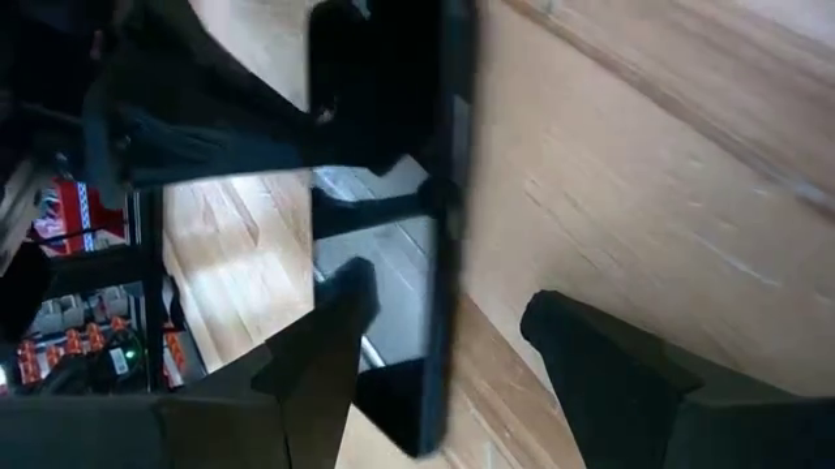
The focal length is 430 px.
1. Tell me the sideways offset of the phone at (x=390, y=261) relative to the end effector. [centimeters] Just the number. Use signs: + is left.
+1.9
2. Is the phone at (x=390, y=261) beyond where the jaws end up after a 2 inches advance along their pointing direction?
No
